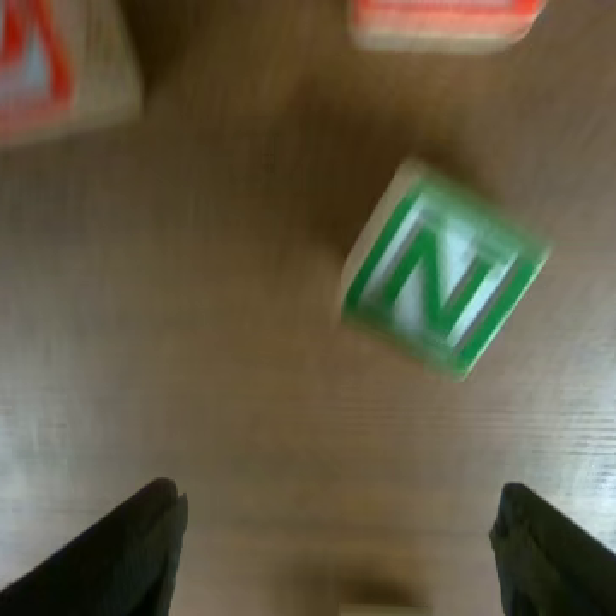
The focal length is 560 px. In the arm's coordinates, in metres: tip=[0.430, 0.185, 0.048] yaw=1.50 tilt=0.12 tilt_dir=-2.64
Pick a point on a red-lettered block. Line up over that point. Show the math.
Red-lettered block: pixel (19, 65)
Going straight down, the gripper lands at: (349, 368)
Gap right in the picture ≈ -0.057 m
Gap up in the picture ≈ 0.072 m
Picture right, in the arm's axes = (cos(yaw), sin(yaw)) = (cos(1.50), sin(1.50)) = (0.071, 0.997)
Picture up, in the arm's axes = (-sin(yaw), cos(yaw)) = (-0.997, 0.071)
Move = gap right × picture right + gap up × picture up = -0.057 × (0.071, 0.997) + 0.072 × (-0.997, 0.071) = (-0.076, -0.052) m
Goal = tip + move = (0.430, 0.185) + (-0.076, -0.052) = (0.354, 0.133) m
Distance to move = √((-0.076)² + (-0.052)²) = 0.092 m
Already lined up (within 0.02 m)? 0.092 ≥ 0.02, so no
